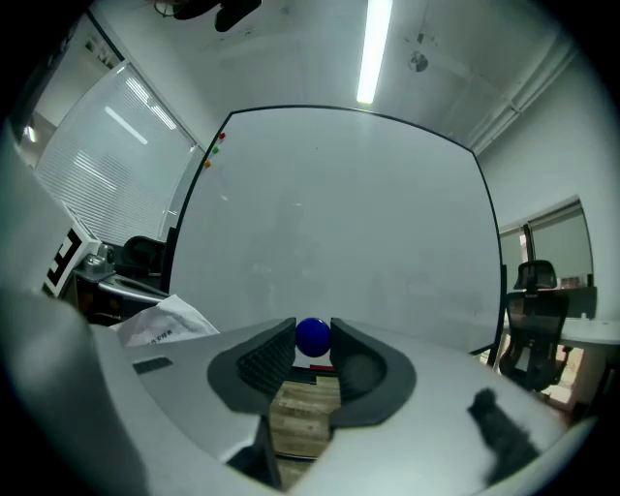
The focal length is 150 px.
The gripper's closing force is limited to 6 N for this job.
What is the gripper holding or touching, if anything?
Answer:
A small blue ball appears to be held between the tips of the gripper's fingers.
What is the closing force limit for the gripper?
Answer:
6 N
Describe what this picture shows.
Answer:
A wide fisheye view of an office-like room shows dark gripper fingers around a blue ball, with a large whiteboard behind and an office chair off to the right.
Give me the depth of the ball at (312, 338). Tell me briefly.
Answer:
From the viewpoint of this photo, the ball at (312, 338) is 106 millimeters away.
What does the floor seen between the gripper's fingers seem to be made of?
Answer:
Wood or wood-look planks
